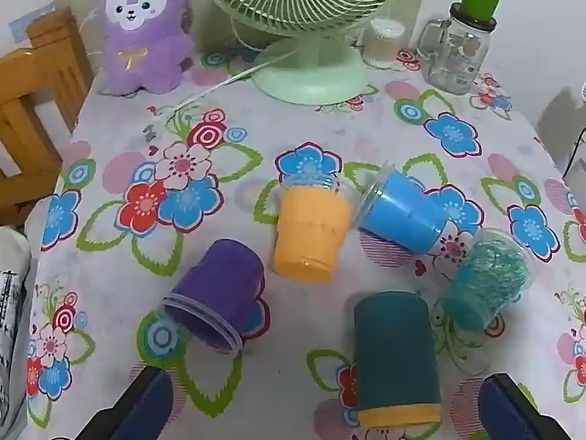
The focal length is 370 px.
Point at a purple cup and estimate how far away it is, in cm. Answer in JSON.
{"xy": [215, 294], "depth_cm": 26.8}
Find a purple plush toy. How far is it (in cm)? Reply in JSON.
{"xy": [146, 21], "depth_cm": 36.3}
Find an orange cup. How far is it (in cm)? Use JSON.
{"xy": [311, 230], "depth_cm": 30.8}
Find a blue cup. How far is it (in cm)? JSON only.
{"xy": [403, 212], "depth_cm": 33.0}
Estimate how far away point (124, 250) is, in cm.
34.2
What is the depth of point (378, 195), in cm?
32.4
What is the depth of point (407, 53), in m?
0.571
